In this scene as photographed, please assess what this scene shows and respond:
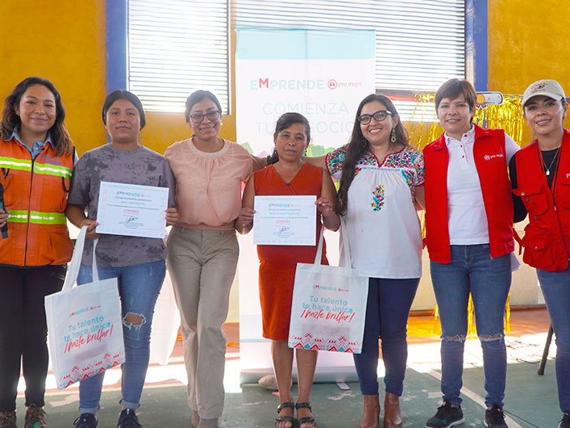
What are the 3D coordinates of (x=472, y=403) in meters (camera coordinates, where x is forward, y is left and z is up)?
(2.99, -1.07, -1.08)

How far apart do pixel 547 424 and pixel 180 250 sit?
2.09 metres

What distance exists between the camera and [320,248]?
2.56m

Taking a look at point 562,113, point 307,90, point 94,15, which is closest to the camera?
point 562,113

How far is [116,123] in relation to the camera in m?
2.47

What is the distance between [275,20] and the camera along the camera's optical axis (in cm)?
607

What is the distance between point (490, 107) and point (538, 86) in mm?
2729

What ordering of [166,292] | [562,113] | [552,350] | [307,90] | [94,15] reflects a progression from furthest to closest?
[94,15]
[552,350]
[307,90]
[166,292]
[562,113]

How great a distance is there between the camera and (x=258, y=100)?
349 centimetres

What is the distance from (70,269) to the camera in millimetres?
2289

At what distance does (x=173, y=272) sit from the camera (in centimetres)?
262

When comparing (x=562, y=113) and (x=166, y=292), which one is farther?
(x=166, y=292)

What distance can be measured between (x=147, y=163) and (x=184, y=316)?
0.78 metres

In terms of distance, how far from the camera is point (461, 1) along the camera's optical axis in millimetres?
6565

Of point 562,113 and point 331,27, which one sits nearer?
point 562,113

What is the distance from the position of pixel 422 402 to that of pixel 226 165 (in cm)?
177

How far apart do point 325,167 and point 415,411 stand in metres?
1.43

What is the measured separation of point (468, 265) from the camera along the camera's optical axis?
8.04 ft

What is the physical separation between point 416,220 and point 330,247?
1.07 metres

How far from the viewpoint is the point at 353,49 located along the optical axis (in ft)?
11.5

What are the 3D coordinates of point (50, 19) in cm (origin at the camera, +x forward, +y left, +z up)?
(542, 239, 197)

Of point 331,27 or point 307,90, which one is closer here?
point 307,90

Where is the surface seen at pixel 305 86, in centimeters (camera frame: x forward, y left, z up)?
(349, -13, 84)
